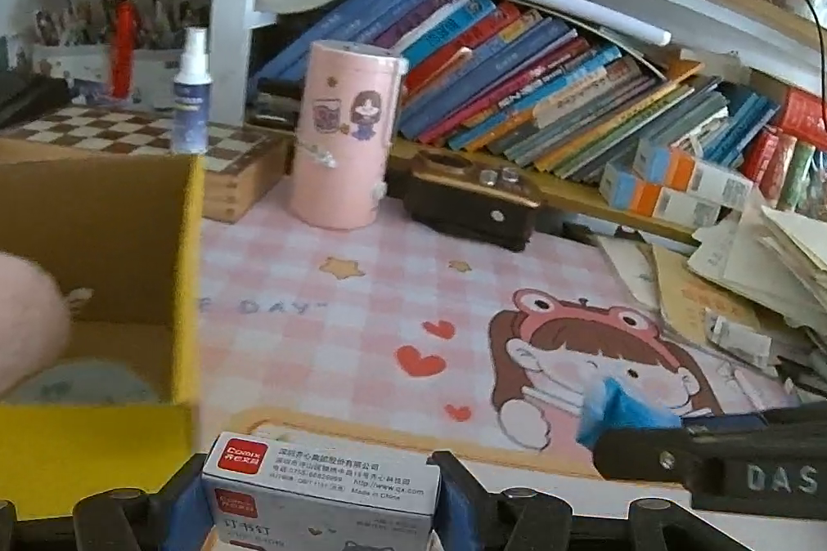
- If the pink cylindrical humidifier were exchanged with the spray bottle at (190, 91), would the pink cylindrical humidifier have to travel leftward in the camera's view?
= yes
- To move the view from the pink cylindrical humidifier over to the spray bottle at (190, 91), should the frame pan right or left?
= left
